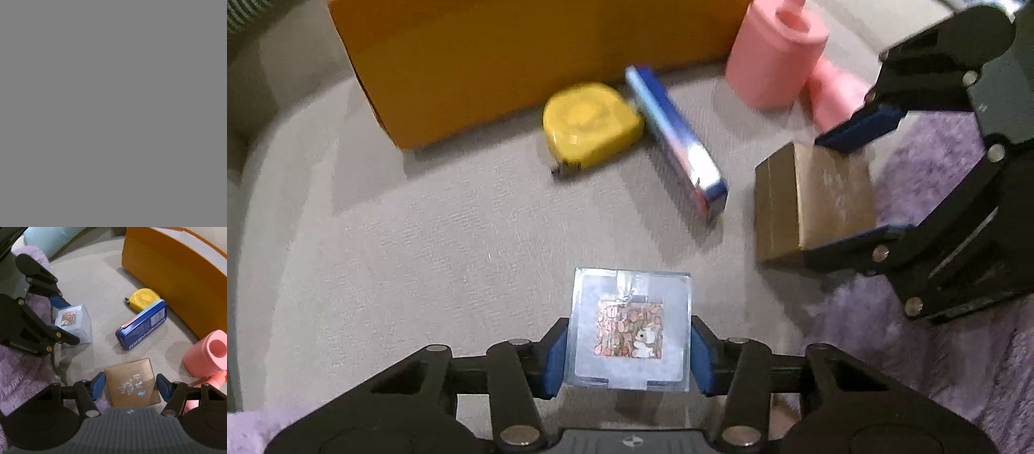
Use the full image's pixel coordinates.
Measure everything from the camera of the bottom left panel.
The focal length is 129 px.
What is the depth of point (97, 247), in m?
0.28
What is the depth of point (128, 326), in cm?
15.0
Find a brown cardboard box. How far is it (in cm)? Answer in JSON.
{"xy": [132, 383], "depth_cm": 12.6}
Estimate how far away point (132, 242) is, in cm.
16.0
